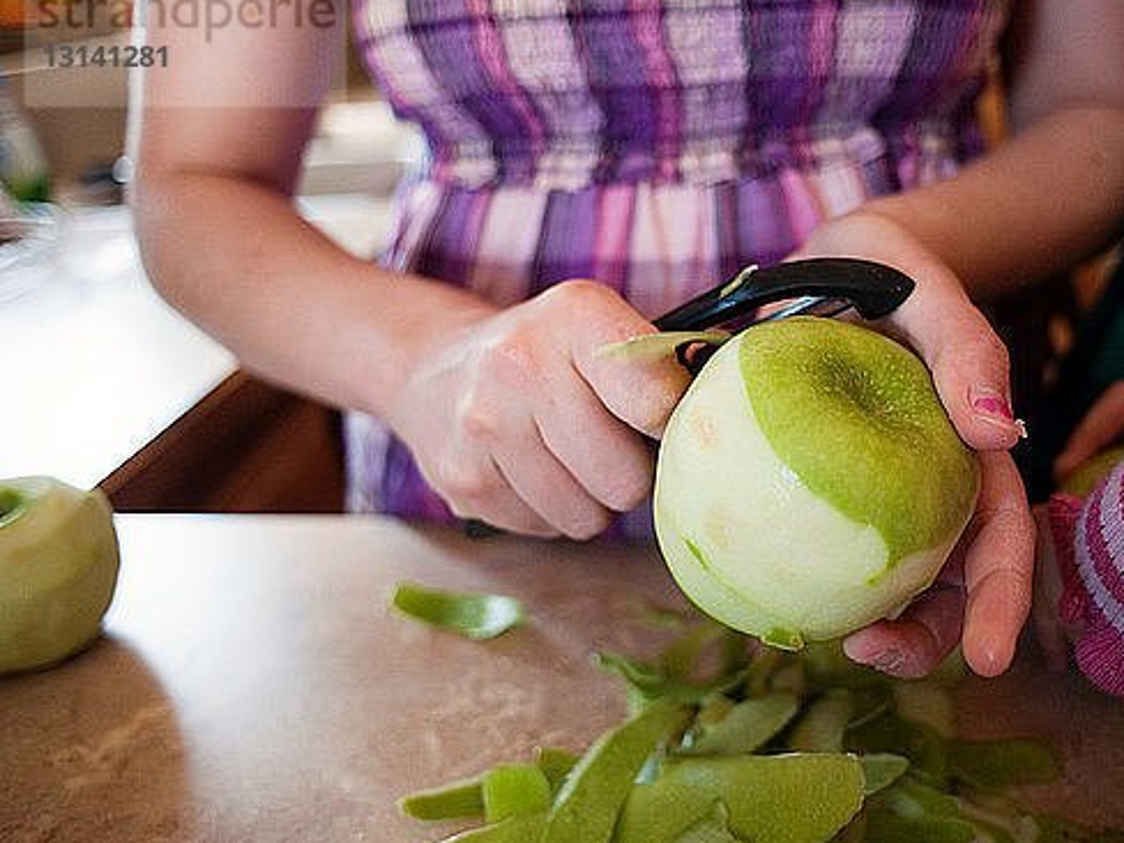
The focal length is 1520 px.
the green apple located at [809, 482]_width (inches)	3.0
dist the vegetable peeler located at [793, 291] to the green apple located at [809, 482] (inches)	2.2
